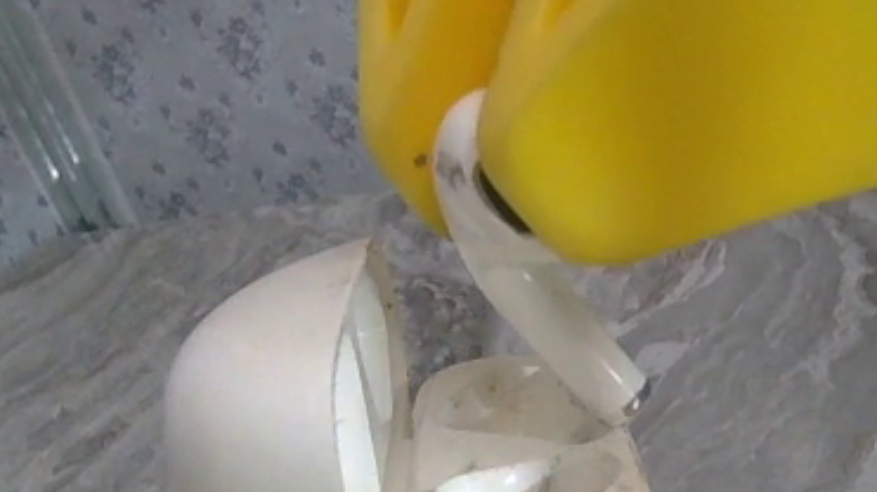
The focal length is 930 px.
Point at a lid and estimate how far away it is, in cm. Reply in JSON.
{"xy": [287, 412], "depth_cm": 6.0}
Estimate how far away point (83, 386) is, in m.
0.50
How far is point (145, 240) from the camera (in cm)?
66.7
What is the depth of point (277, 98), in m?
0.72
